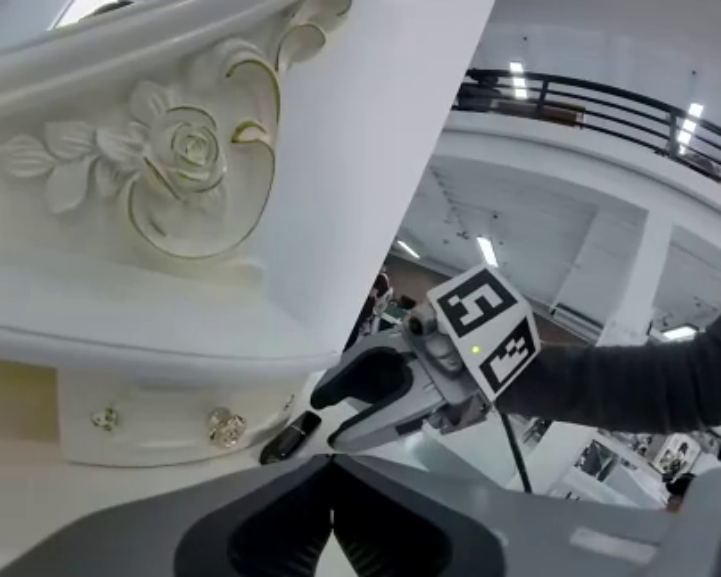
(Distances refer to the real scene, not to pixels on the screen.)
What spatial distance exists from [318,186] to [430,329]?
0.650 feet

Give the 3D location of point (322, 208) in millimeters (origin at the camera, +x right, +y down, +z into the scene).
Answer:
(-44, -96, 317)

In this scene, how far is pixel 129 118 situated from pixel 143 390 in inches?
7.21

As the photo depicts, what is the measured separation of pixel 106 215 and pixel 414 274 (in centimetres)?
462.8

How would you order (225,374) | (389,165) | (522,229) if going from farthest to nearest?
(522,229) > (389,165) > (225,374)

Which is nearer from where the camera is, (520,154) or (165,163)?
(165,163)

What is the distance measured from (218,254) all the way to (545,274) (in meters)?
4.322

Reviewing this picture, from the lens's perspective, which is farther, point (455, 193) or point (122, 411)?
point (455, 193)

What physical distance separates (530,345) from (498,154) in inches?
96.25

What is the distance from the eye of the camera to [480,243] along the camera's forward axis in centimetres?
380.4

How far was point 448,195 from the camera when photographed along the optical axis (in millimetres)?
3277

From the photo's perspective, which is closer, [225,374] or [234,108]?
[225,374]

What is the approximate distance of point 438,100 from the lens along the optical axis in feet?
1.546

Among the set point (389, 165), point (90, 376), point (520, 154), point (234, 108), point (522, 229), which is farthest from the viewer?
point (522, 229)

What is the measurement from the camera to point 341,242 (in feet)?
1.248

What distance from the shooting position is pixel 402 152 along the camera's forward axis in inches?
16.99

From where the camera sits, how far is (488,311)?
0.646 ft

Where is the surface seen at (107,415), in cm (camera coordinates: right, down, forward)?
(-12.2, 5.8, 8.9)

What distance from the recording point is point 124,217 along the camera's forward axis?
0.155 metres

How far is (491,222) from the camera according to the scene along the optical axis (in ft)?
10.857

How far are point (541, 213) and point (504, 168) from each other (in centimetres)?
87.7

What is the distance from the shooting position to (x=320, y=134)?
0.890ft

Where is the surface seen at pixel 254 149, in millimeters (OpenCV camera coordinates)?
(-88, -122, 212)
